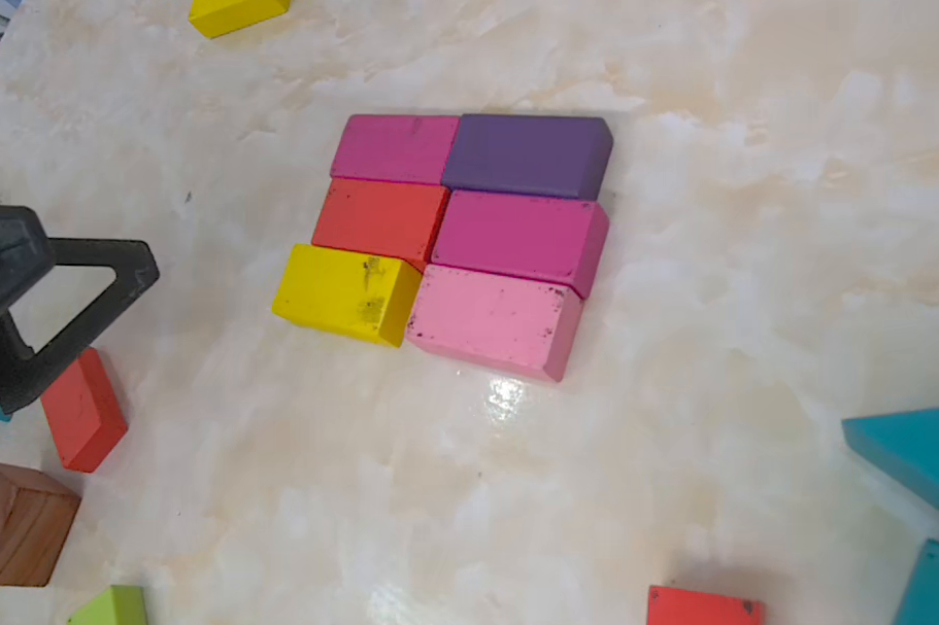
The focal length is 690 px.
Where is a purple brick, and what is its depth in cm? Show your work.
Location: (532, 155)
Edge pixels: (525, 195), (531, 115)
Span in the image = √((531 − 525)² + (195 − 115)²) = 80 px
True span ≈ 3.0 cm
Distance from the camera = focal length × true span / span in the image = 690 × 3.0 / 80 = 25.9 cm
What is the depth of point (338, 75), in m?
0.337
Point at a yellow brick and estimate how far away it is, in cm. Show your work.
Location: (346, 292)
Edge pixels: (337, 333), (356, 252)
Span in the image = √((356 − 337)² + (333 − 252)²) = 83 px
True span ≈ 3.1 cm
Distance from the camera = focal length × true span / span in the image = 690 × 3.1 / 83 = 25.8 cm
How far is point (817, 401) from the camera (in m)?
0.201
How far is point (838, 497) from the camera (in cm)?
19.2
